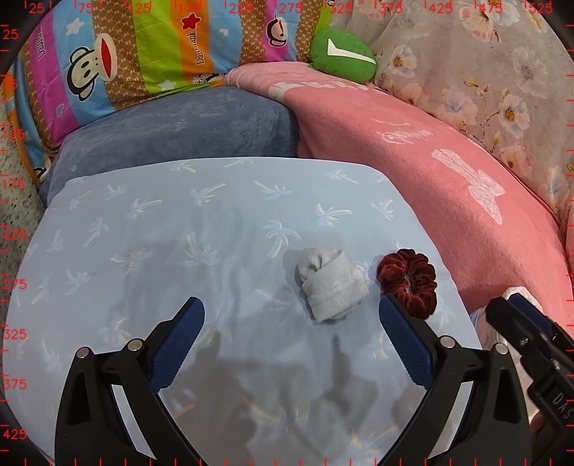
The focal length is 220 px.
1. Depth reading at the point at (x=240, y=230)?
24.4 centimeters
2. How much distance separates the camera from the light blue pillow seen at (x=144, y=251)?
20.6 centimeters
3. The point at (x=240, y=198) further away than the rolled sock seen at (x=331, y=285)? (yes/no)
Yes
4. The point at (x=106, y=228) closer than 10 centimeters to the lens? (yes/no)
No
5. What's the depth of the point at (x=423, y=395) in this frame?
14.3 centimeters
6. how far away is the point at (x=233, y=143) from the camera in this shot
52.7 centimeters
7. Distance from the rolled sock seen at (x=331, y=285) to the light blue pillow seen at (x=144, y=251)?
20.1 centimeters
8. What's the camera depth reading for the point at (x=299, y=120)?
58.0 centimeters
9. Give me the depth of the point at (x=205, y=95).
62.3 centimeters
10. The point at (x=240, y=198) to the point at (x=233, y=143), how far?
32.6 centimeters
